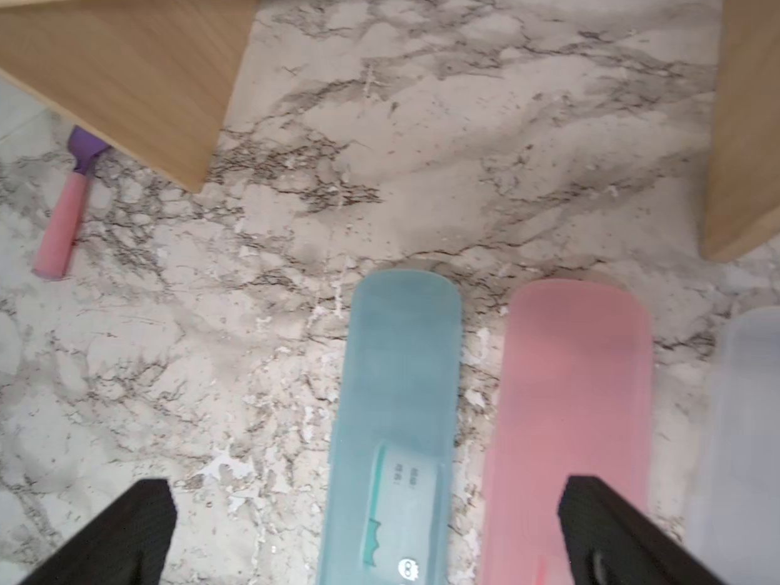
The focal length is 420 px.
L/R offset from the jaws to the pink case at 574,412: right by 0.121m
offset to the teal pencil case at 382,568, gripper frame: right by 0.015m, then down by 0.169m, then forward by 0.084m
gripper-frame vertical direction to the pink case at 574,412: down
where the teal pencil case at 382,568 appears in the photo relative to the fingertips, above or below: below
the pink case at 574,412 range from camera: 0.235m
